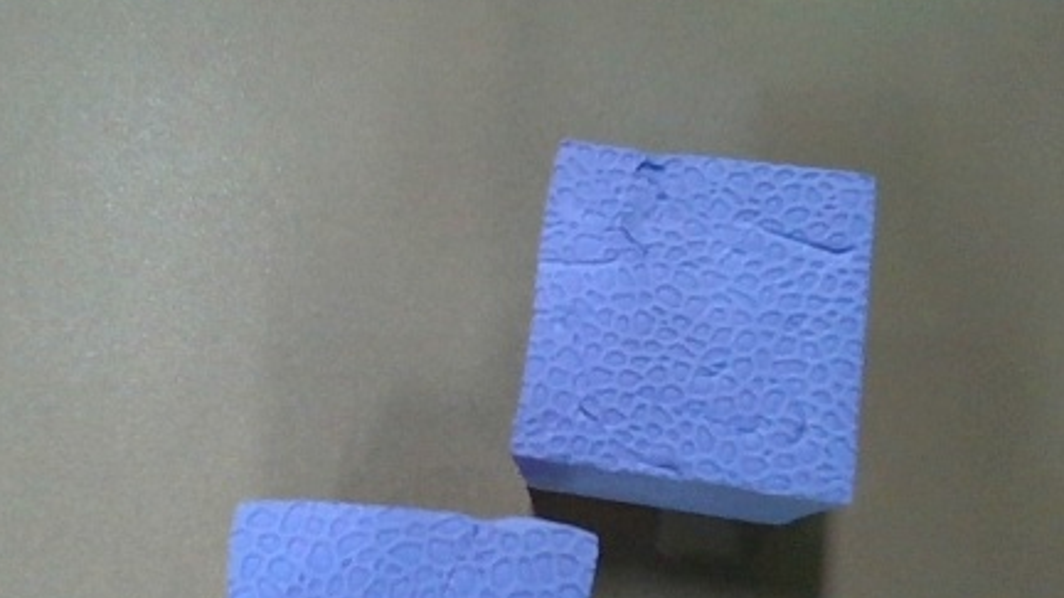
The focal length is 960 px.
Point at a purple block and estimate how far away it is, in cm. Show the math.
Position in the image: (700, 286)
Edge pixels: (536, 317), (862, 353)
Size in pixels = sqrt((862 - 536)^2 + (353 - 317)^2) = 328 px
Actual size: about 5.8 cm
Distance = focal length * actual size / size in pixels = 960 * 5.8 / 328 = 17.0 cm
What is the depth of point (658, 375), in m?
0.17
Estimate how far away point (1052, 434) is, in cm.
23.8
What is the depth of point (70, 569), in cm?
21.2
